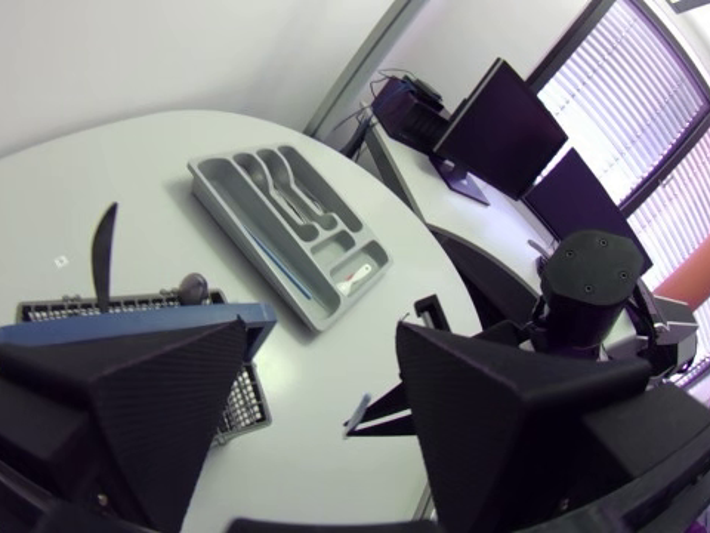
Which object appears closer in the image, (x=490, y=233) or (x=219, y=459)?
(x=219, y=459)

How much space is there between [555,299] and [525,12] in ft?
7.273

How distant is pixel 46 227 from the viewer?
0.322m

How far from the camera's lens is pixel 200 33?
0.529 metres

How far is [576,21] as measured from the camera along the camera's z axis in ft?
4.469

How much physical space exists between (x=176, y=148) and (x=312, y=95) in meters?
0.787

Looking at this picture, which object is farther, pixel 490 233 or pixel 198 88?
pixel 490 233

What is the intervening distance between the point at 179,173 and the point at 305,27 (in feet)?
2.018

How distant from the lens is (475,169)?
4.270 feet

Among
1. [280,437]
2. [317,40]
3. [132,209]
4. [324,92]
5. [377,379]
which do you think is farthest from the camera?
[324,92]

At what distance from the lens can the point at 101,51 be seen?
1.191 feet

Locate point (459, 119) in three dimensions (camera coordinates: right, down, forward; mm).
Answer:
(382, -520, 1081)

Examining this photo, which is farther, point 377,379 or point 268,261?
point 377,379

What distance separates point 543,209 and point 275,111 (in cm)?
136.0

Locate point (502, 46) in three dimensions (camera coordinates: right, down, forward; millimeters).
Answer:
(940, -1325, 1599)

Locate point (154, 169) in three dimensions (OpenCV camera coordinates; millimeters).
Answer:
(-362, -171, 510)

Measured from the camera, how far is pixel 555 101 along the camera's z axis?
71.36 inches

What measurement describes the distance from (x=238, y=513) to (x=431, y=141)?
1443 millimetres

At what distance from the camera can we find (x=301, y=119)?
4.175 feet

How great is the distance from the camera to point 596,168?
6.318 ft

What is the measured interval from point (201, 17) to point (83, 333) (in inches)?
26.44

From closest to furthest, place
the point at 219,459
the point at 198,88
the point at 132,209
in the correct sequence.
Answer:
the point at 219,459 → the point at 132,209 → the point at 198,88

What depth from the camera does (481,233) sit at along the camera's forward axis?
124.7 cm
